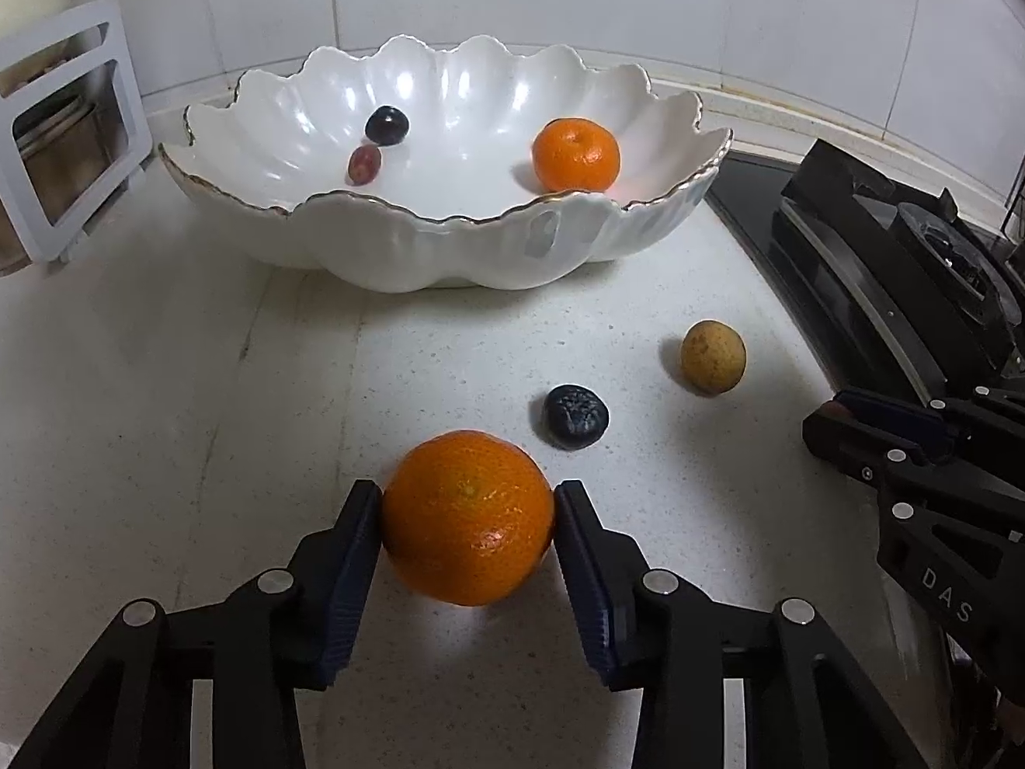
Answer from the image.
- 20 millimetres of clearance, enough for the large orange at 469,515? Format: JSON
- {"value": false}
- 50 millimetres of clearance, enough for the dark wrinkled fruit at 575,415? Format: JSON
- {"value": true}
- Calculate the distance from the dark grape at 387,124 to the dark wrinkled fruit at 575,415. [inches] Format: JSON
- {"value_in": 9.4}
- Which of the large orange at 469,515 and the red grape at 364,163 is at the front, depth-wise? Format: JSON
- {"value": "large orange"}
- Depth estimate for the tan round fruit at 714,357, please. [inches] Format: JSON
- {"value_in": 6.2}
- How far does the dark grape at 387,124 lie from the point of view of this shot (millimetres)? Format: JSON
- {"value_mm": 283}
